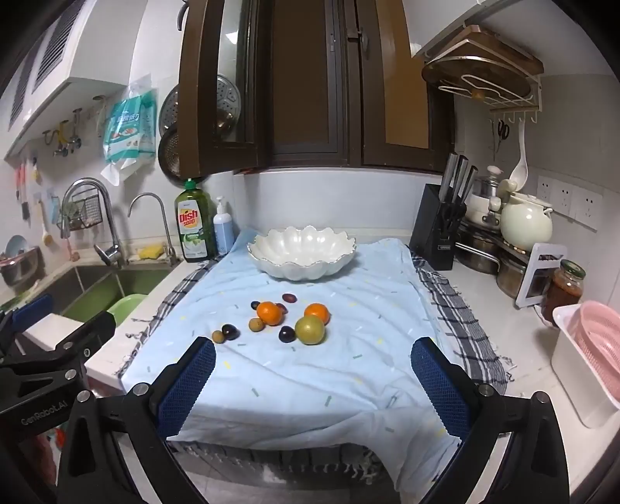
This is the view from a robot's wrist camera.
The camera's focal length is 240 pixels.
- How far does the spot at pixel (x=404, y=190) lie from the point of view of this shot (mm)? Just the number.
= 714
- What is the depth value of the spot at pixel (x=326, y=342) (mm)? Just the number.
= 384
- Estimate the camera's range to the spot at pixel (x=268, y=466). I need it in mm. Just the number.
= 282
- How far back from the lens is the large yellow-green round fruit near (x=310, y=330) (mm)? Just the number.
= 367
- I want to know how far the green dish-soap bottle near (x=193, y=224) is from the camera. I need it in mm. Just the number.
= 644
- What's the range from the camera to the bright orange tangerine near (x=269, y=313) (mm)? Just the number.
= 413
- Find out if the dark checked fringed cloth near (x=461, y=309) is farther than 200 mm from the camera
Yes or no?
= Yes
